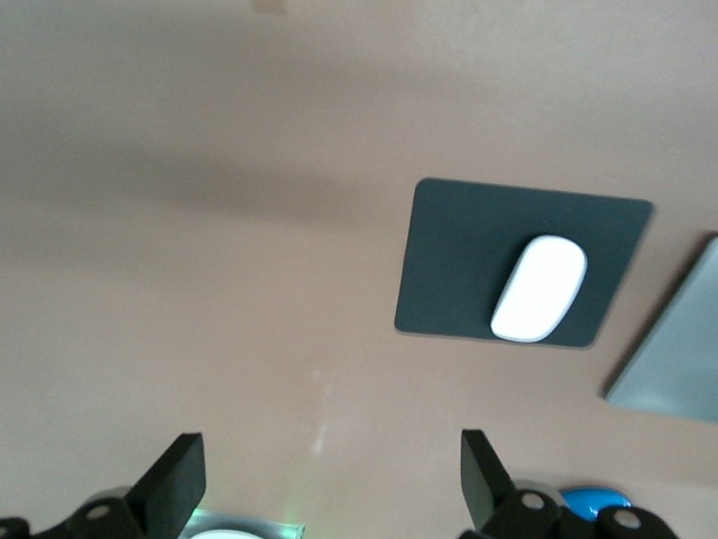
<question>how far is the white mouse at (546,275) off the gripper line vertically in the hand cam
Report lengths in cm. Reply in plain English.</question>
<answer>Jog 4.2 cm up.</answer>
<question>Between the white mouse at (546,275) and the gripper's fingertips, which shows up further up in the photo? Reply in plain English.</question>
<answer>The white mouse at (546,275) is further up in the photo.</answer>
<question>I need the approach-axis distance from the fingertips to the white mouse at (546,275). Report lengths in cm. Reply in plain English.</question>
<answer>Around 22.1 cm forward.</answer>
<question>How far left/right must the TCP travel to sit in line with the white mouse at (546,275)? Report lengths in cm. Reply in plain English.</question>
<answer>That's 17.2 cm right.</answer>
